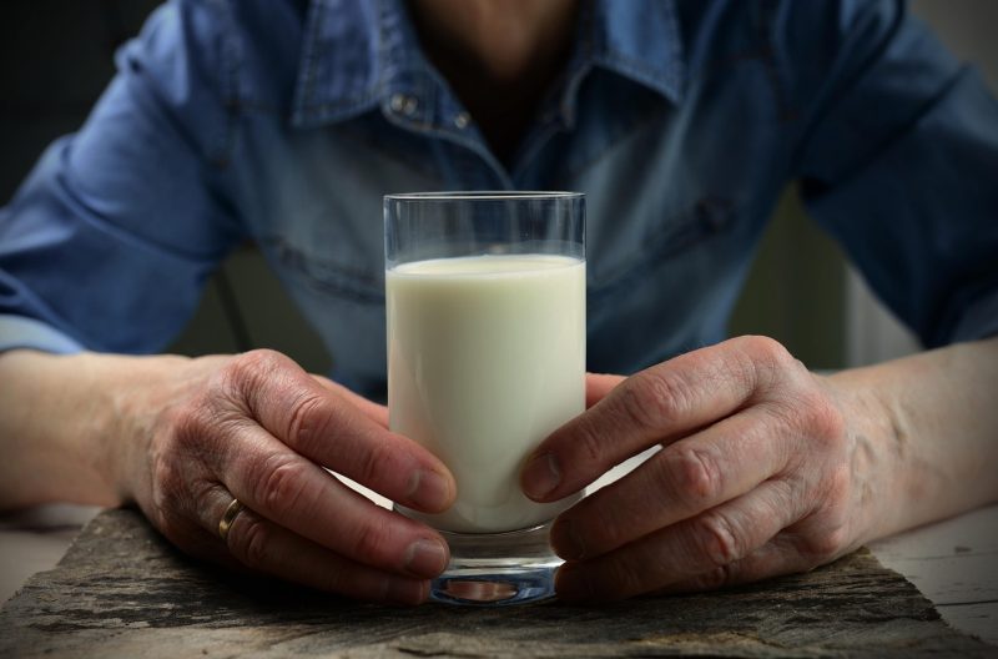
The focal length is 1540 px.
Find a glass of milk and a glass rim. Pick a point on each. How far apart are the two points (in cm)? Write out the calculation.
Glass of milk: pixel (485, 368), depth ≈ 50.7 cm
Glass rim: pixel (484, 195), depth ≈ 51.7 cm
Difference in the image plane ≈ 5.8 cm
Depth difference = 51.7 - 50.7 = 1.0 cm
Straight-line distance = sqrt(difference in the image plane^2 + depth difference^2) = sqrt(5.8^2 + 1.0^2) = 5.9 cm
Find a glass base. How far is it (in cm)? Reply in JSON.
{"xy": [498, 568], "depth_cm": 52.3}
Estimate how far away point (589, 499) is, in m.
0.506
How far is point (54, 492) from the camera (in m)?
0.657
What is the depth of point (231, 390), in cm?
53.8
